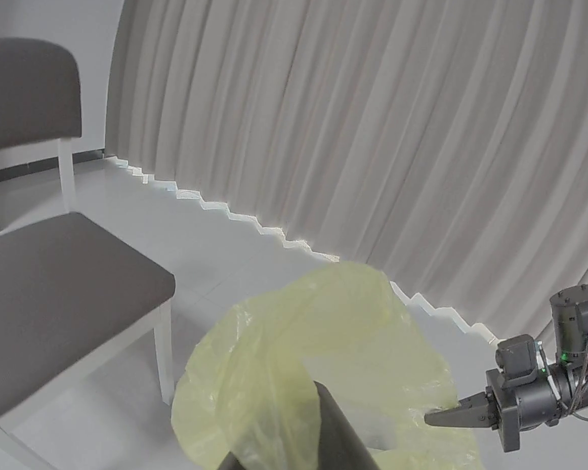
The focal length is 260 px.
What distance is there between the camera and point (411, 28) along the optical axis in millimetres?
974

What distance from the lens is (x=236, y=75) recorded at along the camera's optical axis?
136.8 cm

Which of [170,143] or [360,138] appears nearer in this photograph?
[360,138]

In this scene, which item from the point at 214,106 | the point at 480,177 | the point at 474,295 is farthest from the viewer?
the point at 214,106

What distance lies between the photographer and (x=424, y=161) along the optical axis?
117.0cm

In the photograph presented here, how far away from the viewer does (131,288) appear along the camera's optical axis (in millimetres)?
364

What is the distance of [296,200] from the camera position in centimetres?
144.9

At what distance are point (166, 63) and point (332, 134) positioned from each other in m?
1.24

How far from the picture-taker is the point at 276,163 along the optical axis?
143.3 cm

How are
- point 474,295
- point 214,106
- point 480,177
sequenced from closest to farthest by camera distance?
point 480,177
point 474,295
point 214,106

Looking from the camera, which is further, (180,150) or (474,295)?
(180,150)

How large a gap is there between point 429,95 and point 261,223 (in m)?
1.15

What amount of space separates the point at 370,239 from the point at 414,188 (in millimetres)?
354

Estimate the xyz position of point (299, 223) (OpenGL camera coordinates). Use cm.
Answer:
(3.0, 6.4, -149.3)

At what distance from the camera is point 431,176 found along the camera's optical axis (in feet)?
3.80

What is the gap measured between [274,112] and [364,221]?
2.540 ft

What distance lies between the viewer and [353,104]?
1.21 meters

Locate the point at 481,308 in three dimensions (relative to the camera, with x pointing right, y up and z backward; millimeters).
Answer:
(1049, -398, -1237)

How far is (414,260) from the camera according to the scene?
52.29 inches

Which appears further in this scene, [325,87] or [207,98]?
[207,98]

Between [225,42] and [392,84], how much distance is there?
997mm

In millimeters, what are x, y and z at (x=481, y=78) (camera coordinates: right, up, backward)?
(852, 722, -932)

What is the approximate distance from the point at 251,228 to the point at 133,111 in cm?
131.7
